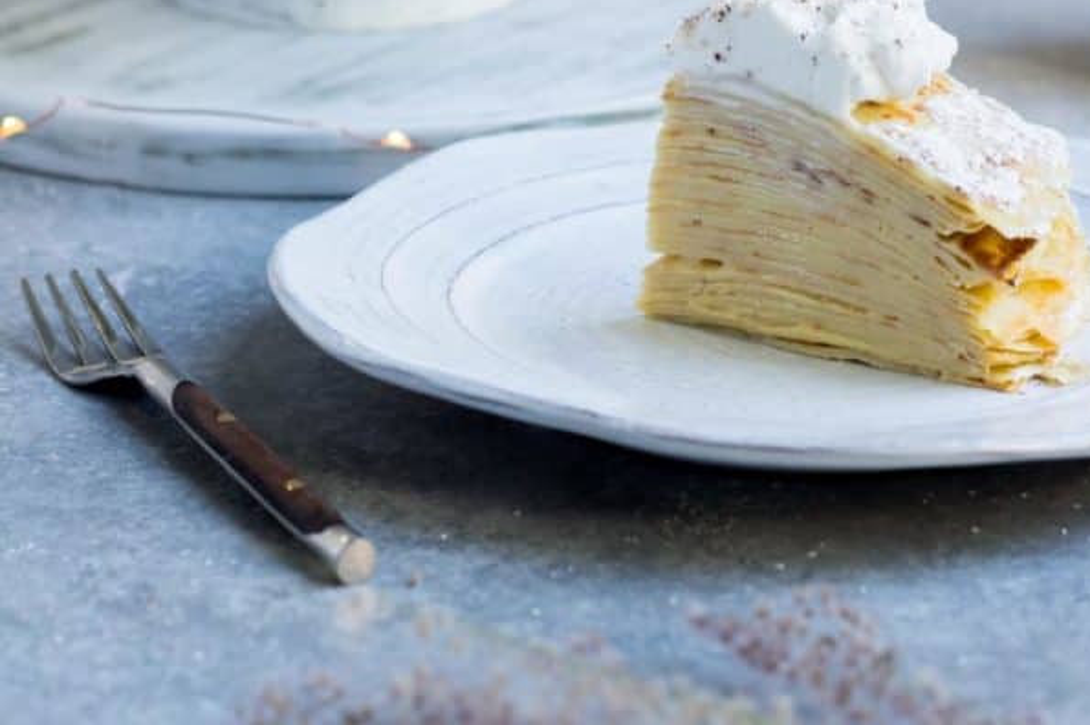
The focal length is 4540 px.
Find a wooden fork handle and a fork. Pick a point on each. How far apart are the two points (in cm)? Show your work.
Wooden fork handle: pixel (272, 482), depth ≈ 97.0 cm
Fork: pixel (195, 418), depth ≈ 100.3 cm
Offset in the image plane ≈ 2.2 cm
Depth offset = 100.3 - 97.0 = 3.3 cm
Total distance = √(offset in the image plane² + depth offset²) = √(2.2² + 3.3²) = 4.0 cm
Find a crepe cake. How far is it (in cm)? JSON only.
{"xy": [860, 193], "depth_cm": 101.5}
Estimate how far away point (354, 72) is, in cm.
124.4
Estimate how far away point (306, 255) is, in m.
1.037
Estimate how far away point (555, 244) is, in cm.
107.6
